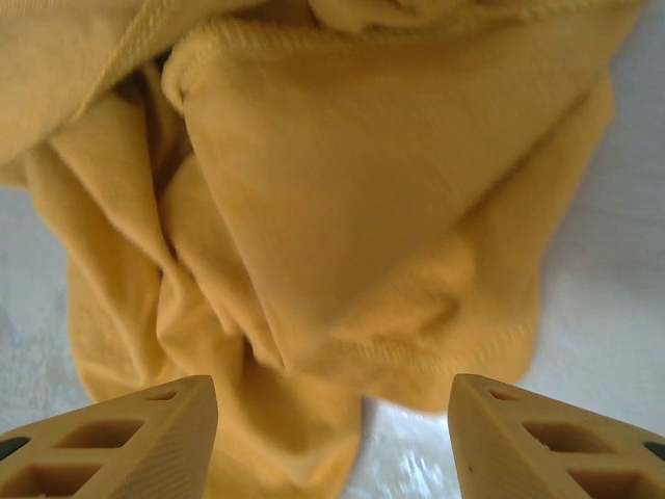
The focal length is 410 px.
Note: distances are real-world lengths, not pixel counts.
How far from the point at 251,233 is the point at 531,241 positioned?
7.5 cm

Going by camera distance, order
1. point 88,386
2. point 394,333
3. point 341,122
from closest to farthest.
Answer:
point 341,122 < point 394,333 < point 88,386

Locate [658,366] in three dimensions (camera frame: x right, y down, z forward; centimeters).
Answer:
(9.3, 3.4, 11.5)

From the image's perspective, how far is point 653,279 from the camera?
113 mm

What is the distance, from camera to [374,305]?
0.124m

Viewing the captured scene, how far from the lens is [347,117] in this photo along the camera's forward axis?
99 millimetres

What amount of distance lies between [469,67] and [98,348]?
0.200 meters

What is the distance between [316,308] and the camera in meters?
0.115

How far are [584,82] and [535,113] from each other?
14 millimetres

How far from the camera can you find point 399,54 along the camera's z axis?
0.100 metres

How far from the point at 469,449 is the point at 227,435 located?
13.3 centimetres

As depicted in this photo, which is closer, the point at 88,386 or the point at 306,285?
the point at 306,285

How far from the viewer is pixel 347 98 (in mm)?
99

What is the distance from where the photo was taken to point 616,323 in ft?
0.387

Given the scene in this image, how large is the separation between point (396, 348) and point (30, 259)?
245 millimetres

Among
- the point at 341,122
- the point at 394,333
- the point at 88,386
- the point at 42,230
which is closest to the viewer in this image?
the point at 341,122

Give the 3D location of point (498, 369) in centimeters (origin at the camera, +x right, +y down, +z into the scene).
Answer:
(5.0, 3.6, 12.1)

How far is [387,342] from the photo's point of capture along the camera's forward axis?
0.132 m

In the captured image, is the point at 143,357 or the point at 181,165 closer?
the point at 181,165

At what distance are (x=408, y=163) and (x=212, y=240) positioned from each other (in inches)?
2.61

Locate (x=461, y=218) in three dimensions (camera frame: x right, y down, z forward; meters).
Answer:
(0.036, -0.008, 0.112)

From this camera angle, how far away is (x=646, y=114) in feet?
0.356

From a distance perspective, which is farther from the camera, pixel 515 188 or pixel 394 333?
pixel 394 333
